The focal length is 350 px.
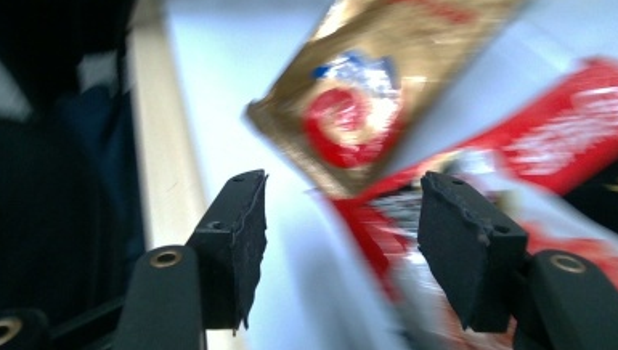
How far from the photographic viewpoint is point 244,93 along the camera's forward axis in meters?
0.233

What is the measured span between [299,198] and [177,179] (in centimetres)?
7.1

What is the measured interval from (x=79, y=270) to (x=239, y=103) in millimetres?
135

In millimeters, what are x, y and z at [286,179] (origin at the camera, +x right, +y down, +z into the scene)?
(-12, 2, 189)

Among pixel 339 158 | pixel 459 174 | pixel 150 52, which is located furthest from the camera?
pixel 150 52

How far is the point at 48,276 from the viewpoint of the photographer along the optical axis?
0.183m

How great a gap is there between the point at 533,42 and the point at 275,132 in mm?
213

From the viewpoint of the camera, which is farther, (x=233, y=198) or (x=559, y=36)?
(x=559, y=36)

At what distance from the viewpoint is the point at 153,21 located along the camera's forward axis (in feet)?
0.973

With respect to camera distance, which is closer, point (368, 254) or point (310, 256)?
point (368, 254)

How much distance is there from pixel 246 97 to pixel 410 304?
0.167 meters

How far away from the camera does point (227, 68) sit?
0.822 feet

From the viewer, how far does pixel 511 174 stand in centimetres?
15.3

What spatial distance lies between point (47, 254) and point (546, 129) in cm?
26.2

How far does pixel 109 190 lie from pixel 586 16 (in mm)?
341

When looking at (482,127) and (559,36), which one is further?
(559,36)

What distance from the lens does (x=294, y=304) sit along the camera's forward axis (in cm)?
14.9

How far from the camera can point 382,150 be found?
7.13 inches

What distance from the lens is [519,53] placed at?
9.97 inches

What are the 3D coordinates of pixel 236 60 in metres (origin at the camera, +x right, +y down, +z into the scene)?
(-0.053, -0.085, 0.255)

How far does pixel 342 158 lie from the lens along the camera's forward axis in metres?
0.186

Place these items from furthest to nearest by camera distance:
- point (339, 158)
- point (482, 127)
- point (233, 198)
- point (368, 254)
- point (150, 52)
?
point (150, 52) > point (482, 127) > point (339, 158) > point (368, 254) > point (233, 198)

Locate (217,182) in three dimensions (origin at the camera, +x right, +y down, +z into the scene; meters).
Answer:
(-0.050, 0.004, 0.189)
